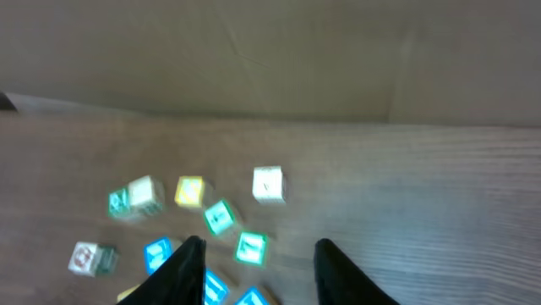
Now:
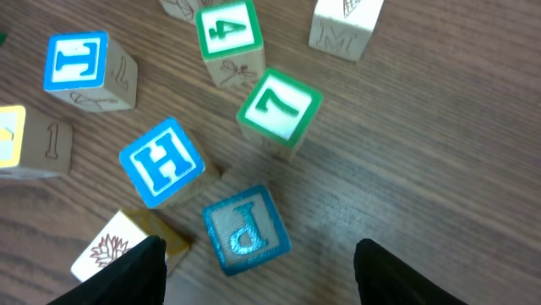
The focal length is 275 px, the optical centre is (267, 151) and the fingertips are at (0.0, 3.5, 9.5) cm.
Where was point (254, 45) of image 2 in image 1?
[232, 221]
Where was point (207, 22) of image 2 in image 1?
[208, 217]
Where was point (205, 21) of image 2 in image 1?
[207, 216]
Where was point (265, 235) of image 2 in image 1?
out of view
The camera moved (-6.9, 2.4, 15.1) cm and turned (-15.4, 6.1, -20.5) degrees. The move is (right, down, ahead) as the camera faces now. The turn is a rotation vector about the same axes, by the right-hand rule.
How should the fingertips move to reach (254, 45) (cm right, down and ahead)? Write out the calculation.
Same point in image 1: (232, 221)
Lens distortion: small
With the camera's turn undone = (232, 221) rotated by (15.4, -6.1, 20.5) degrees = (194, 126)
Parallax in y = 126 - 45 = 81 px
Pixels from centre = 126 - 151 = -25 px
Depth = (focal length * move down - pixels from centre * move ahead) / parallax = (275 * 2.4 - (-25) * 15.1) / 81 = (660 - (-377.5)) / 81 = 1037.5 / 81 = 12.8 cm
Right of the camera = (x - centre x) * depth / focal length = (254 - 267) * 12.8 / 275 = -0.6 cm
Down from the camera = (y - centre y) * depth / focal length = (45 - 151) * 12.8 / 275 = -4.9 cm
From the fingertips = (right, down, depth) - fingertips = (-0.6, -4.9, 12.8) - (0.0, 3.5, 9.5) = (-0.6, -8.4, 3.3) cm
Would closing now pinch that exact spot? no
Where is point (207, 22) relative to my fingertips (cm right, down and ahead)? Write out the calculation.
Same point in image 1: (208, 217)
Lens distortion: small
With the camera's turn undone = (208, 217) rotated by (15.4, -6.1, 20.5) degrees = (172, 114)
Parallax in y = 114 - 22 = 92 px
Pixels from centre = 114 - 151 = -37 px
Depth = (focal length * move down - pixels from centre * move ahead) / parallax = (275 * 2.4 - (-37) * 15.1) / 92 = (660 - (-558.7)) / 92 = 1218.7 / 92 = 13.2 cm
Right of the camera = (x - centre x) * depth / focal length = (207 - 267) * 13.2 / 275 = -2.9 cm
Down from the camera = (y - centre y) * depth / focal length = (22 - 151) * 13.2 / 275 = -6.2 cm
From the fingertips = (right, down, depth) - fingertips = (-2.9, -6.2, 13.2) - (0.0, 3.5, 9.5) = (-2.9, -9.7, 3.7) cm
Would closing now pinch that exact spot? no
